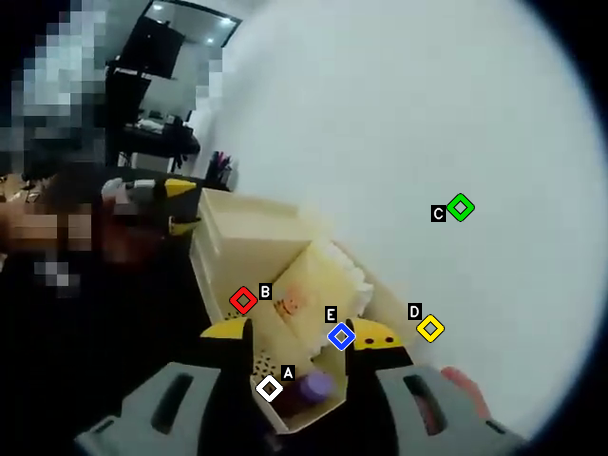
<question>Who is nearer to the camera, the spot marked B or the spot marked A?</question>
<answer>spot marked A</answer>
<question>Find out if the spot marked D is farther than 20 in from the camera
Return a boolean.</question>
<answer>false</answer>
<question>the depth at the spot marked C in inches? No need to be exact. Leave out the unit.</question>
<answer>9</answer>
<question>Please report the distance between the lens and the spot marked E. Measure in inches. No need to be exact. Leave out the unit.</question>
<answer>10</answer>
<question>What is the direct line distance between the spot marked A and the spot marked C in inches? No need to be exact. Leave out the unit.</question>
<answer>14</answer>
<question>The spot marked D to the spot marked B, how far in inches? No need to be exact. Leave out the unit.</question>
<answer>12</answer>
